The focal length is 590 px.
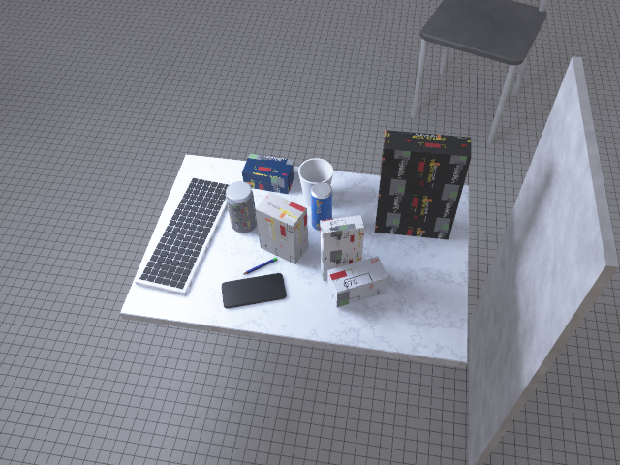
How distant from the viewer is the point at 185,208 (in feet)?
5.094

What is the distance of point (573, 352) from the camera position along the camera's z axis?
2087mm

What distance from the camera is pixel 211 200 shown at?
1569 millimetres

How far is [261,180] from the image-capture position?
1.580 meters

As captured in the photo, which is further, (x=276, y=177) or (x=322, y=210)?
(x=276, y=177)

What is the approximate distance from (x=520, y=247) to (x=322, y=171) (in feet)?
1.786

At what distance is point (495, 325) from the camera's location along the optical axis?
5.607 feet

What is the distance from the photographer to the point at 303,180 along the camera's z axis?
148.1cm

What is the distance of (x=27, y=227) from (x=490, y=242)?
6.258 ft

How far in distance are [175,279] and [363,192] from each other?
54.5 centimetres

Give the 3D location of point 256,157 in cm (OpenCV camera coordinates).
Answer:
(-14.5, -20.2, 160.3)

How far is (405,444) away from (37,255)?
5.239 ft

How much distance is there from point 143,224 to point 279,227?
1.273 meters

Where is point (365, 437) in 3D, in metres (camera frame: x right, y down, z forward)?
(0.180, 0.661, 1.919)

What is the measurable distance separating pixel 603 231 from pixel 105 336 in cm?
174.6

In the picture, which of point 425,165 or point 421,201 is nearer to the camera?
point 425,165

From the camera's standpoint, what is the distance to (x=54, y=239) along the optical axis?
2439 millimetres

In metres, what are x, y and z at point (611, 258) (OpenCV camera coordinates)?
(0.481, 0.041, 0.947)

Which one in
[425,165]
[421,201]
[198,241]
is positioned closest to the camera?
[425,165]

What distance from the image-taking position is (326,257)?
1350 millimetres

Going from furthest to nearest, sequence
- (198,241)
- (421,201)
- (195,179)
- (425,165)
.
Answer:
(195,179), (198,241), (421,201), (425,165)

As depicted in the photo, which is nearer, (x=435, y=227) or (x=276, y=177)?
(x=435, y=227)

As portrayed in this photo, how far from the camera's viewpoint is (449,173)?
51.63 inches
